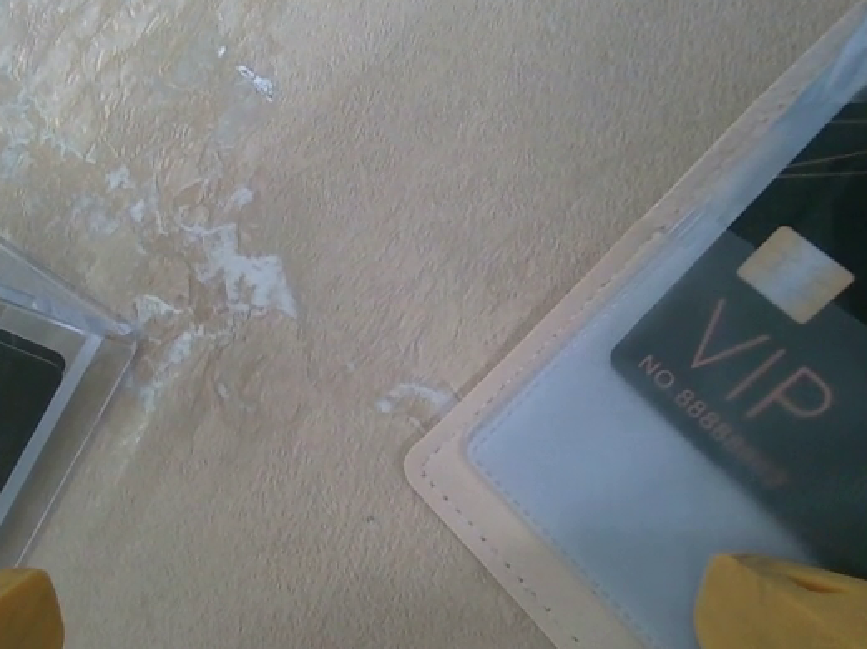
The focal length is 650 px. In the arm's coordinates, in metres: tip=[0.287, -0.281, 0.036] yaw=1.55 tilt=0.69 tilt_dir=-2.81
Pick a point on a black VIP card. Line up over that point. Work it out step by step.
Black VIP card: pixel (766, 356)
Spot straight below the gripper: (404, 569)
Offset right in the image ≈ 0.056 m
Offset up in the image ≈ 0.033 m
Image right, in the arm's axes = (cos(yaw), sin(yaw)) = (cos(1.55), sin(1.55)) = (0.021, 1.000)
Image up, in the arm's axes = (-sin(yaw), cos(yaw)) = (-1.000, 0.021)
Move = offset right × image right + offset up × image up = 0.056 × (0.021, 1.000) + 0.033 × (-1.000, 0.021) = (-0.032, 0.057) m
New position = tip + move = (0.287, -0.281) + (-0.032, 0.057) = (0.255, -0.224) m
Length of the move = √((-0.032)² + 0.057²) = 0.065 m
Already lined up (within 0.02 m)? 0.065 ≥ 0.02, so no
